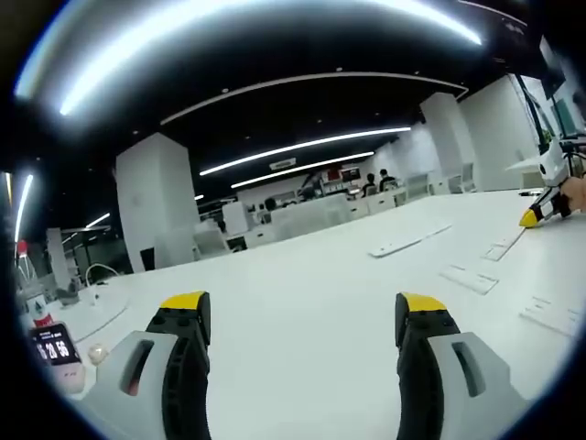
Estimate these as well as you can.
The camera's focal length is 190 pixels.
[request] What's the distance between the spot at pixel <436, 169> and the spot at pixel <177, 142>? Report lengths in m.
[reply] Roughly 5.74 m.
[request] Is the spot at pixel <167, 249> less than 1 m from the camera? Yes or no?
[reply] No.
[request] Compute the depth of the spot at pixel <177, 142> in camera coordinates. Report lengths in m.
[reply] Roughly 3.05 m.
[request] how far is it the spot at pixel <276, 151> to the spot at pixel <376, 357>
Report lengths in m.
[reply] Roughly 4.71 m.
[request] Depth-wise, which is further back, the spot at pixel <376, 357> or the spot at pixel <383, 119>?
[reply] The spot at pixel <383, 119>.
[request] From where this photo was taken, how far away is the spot at pixel <436, 169>? Report lengths in m.
[reply] Roughly 3.74 m.
[request] The spot at pixel <276, 151> vs the spot at pixel <326, 254>: is the first one farther from the camera? Yes or no?
[reply] Yes.
